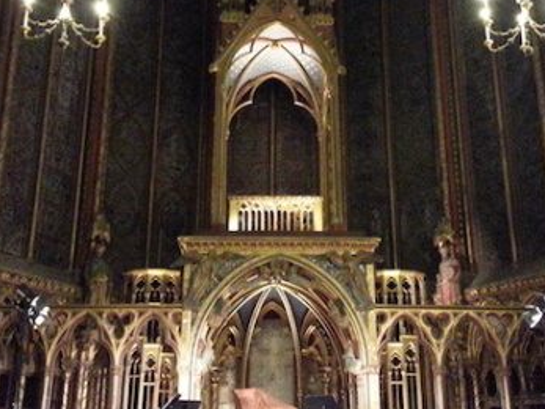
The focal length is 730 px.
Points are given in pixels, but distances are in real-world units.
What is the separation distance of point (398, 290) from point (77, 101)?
29.4 ft

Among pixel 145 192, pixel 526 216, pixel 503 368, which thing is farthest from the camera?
pixel 145 192

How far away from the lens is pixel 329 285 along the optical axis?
14.5m

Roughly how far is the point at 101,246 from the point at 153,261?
198 cm

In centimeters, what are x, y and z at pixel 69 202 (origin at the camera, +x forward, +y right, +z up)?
(1740, -475, 7)

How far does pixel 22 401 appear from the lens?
14.2 meters

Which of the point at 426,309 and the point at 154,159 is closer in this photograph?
the point at 426,309

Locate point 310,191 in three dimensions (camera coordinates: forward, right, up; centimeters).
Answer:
(1974, 102, 37)

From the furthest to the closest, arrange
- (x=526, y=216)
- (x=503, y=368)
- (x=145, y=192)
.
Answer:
(x=145, y=192)
(x=526, y=216)
(x=503, y=368)

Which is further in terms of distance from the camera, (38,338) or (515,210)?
(515,210)

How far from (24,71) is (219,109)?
171 inches

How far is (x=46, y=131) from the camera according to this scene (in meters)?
16.6

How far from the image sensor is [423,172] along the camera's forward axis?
63.3 ft

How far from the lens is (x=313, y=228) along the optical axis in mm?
16600

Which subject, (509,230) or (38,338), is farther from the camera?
(509,230)

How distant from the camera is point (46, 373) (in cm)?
1365

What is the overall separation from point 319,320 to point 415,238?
4.12 meters

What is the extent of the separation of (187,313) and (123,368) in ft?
5.17

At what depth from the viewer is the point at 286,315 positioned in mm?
17309

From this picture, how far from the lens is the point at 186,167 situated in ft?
64.7

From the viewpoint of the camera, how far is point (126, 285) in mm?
16068

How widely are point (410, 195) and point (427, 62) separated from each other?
369 centimetres

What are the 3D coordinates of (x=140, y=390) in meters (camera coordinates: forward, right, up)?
(14.31, -2.51, -3.54)
